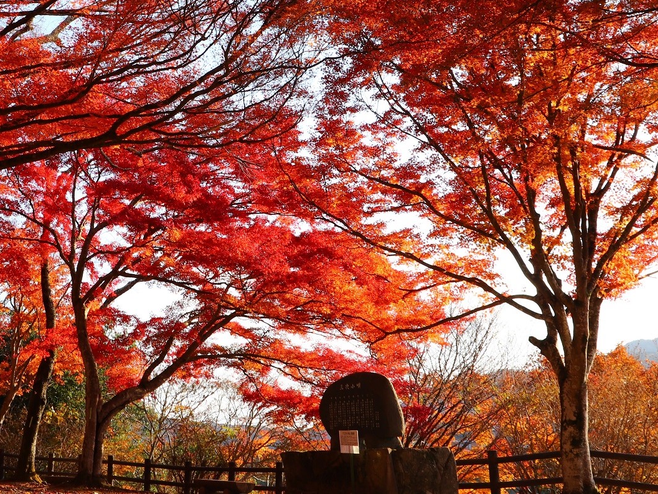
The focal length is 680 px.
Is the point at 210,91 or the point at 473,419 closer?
the point at 210,91

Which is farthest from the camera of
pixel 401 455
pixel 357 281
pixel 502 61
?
pixel 357 281

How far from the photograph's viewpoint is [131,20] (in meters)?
7.58

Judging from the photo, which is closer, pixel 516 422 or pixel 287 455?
pixel 287 455

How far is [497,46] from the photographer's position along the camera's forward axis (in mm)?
8764

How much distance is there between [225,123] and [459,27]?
2888mm

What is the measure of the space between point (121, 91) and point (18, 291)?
8957 millimetres

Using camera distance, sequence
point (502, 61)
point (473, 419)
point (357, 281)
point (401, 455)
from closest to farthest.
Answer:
point (401, 455) → point (502, 61) → point (357, 281) → point (473, 419)

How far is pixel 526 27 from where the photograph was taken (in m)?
7.42

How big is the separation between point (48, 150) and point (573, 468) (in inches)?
289

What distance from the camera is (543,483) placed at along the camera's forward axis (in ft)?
31.5

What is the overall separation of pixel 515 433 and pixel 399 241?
10800 mm

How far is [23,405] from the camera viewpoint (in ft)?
70.7

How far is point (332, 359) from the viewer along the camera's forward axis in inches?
486

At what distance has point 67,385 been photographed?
73.6ft

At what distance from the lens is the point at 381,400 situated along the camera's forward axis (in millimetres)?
8433

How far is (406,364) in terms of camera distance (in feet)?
49.8

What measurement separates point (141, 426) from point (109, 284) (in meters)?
14.5

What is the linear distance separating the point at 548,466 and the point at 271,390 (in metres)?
8.89

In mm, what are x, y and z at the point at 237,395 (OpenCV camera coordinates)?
(-2697, 4373, 19768)

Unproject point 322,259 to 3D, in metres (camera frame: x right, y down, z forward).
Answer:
(-0.14, 0.20, 11.09)

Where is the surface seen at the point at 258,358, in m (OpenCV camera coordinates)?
(-1.28, 2.02, 12.24)

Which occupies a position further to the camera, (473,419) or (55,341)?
(473,419)
